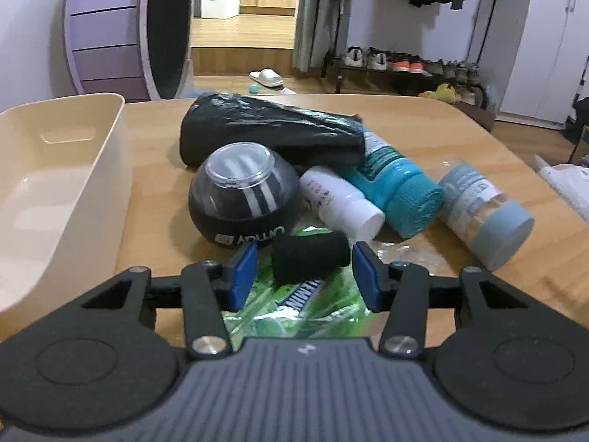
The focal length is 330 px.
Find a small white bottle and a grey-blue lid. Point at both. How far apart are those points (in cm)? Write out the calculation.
Small white bottle: at (338, 203), depth ≈ 20.9 cm
Grey-blue lid: at (509, 225), depth ≈ 17.9 cm
Gap in the image plane ≈ 11.0 cm
Depth gap = 20.9 − 17.9 = 3.0 cm
Straight-line distance = √(gap in the image plane² + depth gap²) = √(11.0² + 3.0²) = 11.4 cm
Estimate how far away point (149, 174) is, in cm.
25.6
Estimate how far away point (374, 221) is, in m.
0.20
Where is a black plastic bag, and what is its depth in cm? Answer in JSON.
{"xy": [309, 137], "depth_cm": 23.0}
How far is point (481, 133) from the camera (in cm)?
40.0
